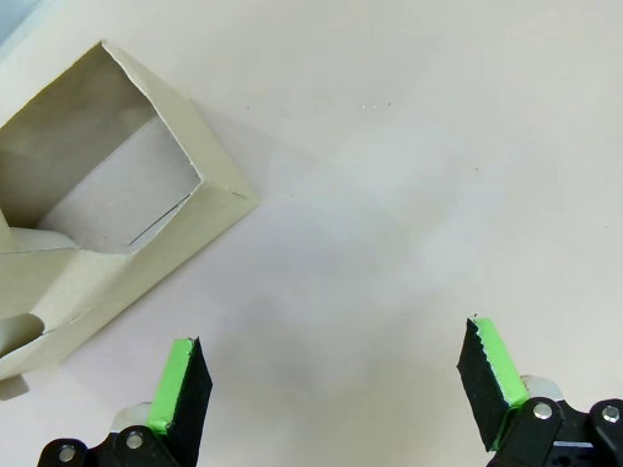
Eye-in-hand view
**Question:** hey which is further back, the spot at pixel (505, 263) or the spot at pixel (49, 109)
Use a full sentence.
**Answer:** In terms of distance to the camera, between the spot at pixel (505, 263) and the spot at pixel (49, 109) the larger belongs to the spot at pixel (505, 263).

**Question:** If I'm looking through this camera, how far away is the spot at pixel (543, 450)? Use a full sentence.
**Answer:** The spot at pixel (543, 450) has a depth from the camera of 7.9 cm.

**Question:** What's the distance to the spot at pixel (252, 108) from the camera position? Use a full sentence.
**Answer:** Looking through the camera, the spot at pixel (252, 108) is about 24.9 cm away.

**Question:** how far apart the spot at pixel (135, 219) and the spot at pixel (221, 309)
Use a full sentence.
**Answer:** The real-world distance between the spot at pixel (135, 219) and the spot at pixel (221, 309) is approximately 7.6 cm.

